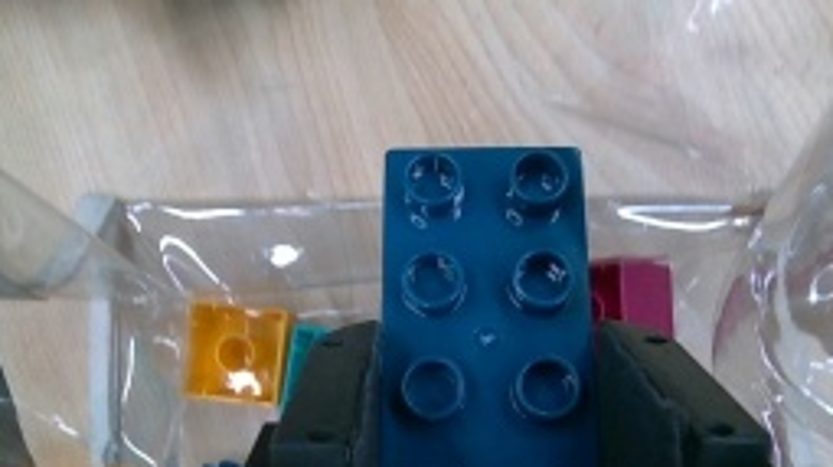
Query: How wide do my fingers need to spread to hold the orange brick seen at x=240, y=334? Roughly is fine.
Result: 3 cm.
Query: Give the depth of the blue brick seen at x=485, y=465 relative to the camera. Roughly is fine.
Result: 11 cm.
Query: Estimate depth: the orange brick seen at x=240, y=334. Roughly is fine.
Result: 23 cm.
